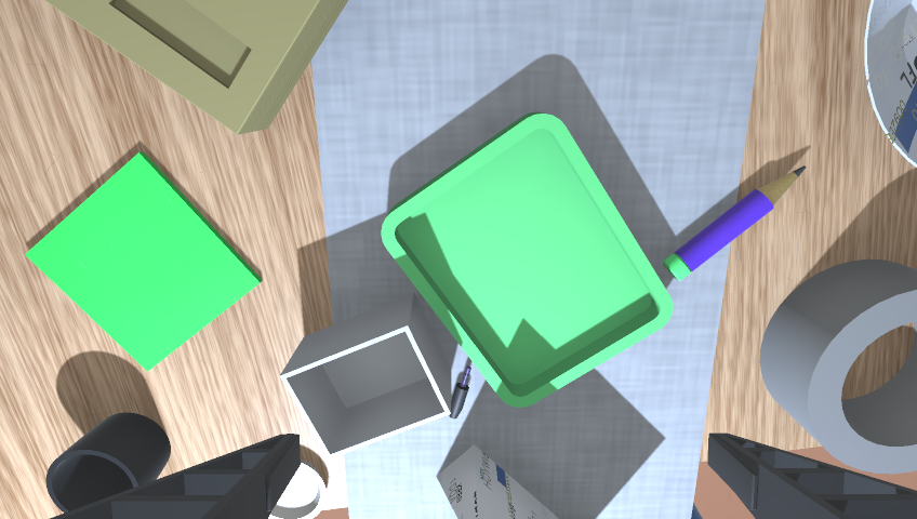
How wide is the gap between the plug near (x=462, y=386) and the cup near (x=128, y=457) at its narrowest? 18.2 cm.
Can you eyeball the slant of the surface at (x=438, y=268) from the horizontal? 0 degrees.
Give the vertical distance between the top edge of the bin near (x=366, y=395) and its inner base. 4.6 cm.
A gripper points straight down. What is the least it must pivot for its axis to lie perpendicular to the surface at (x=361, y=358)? 0 degrees.
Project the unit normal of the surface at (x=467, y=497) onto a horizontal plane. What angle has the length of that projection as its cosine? 0 degrees.
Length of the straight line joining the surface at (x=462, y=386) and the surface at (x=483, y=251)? 8.8 cm.
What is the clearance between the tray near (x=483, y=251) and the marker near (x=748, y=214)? 0.8 cm.
